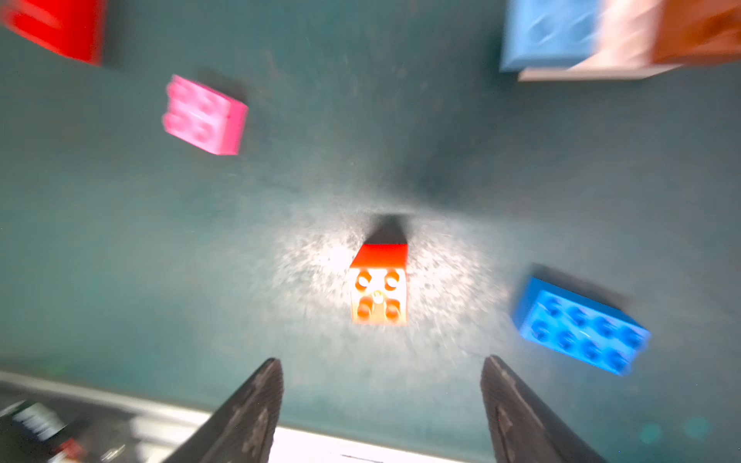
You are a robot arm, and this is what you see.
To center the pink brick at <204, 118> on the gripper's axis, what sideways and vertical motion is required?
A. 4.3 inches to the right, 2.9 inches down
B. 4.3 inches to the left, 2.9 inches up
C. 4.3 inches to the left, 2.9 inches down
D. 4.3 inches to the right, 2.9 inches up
B. 4.3 inches to the left, 2.9 inches up
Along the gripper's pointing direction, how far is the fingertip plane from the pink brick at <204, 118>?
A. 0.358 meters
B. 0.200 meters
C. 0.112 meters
C. 0.112 meters
